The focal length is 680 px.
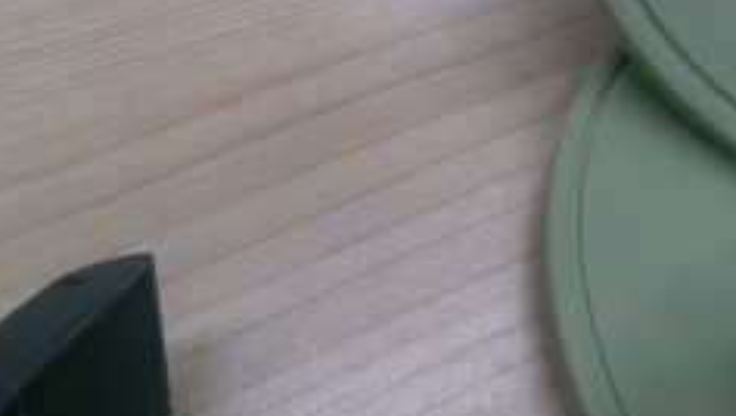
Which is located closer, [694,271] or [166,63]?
[694,271]

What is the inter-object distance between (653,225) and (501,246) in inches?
1.02

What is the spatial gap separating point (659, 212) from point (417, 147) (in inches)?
1.79

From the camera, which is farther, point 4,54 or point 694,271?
point 4,54

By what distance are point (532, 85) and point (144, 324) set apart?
0.303ft

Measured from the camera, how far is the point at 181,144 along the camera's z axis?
0.423ft

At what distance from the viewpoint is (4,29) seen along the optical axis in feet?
0.470

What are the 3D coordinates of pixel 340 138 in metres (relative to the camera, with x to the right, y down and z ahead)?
(-0.005, -0.013, 0.130)

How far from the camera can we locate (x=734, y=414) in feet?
0.307

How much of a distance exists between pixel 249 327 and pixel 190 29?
0.226 ft

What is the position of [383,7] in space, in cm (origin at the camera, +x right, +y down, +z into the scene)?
(0.4, -4.4, 15.0)

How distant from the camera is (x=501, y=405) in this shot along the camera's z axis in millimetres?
103

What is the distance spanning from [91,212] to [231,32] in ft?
0.159

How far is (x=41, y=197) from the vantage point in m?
0.122

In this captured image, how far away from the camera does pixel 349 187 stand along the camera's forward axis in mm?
124

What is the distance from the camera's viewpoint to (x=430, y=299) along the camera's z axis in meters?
0.113

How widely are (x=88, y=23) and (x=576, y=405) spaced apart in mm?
121

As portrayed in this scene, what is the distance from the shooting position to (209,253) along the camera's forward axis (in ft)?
0.384

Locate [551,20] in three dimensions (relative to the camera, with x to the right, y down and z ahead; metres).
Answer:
(0.041, -0.042, 0.149)

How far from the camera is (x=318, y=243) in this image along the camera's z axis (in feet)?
0.388

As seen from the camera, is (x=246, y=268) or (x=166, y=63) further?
(x=166, y=63)
